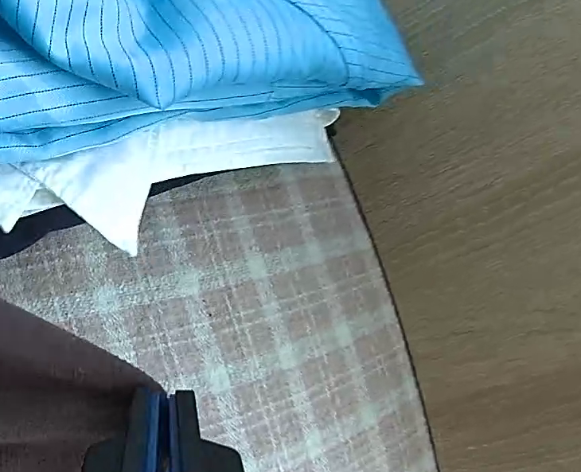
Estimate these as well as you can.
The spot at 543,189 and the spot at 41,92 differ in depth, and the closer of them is the spot at 41,92.
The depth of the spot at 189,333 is 201 mm.
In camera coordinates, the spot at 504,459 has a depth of 233 mm.
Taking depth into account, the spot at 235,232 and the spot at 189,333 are 55 mm apart.
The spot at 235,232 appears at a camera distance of 232 mm.
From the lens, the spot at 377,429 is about 240 mm away.
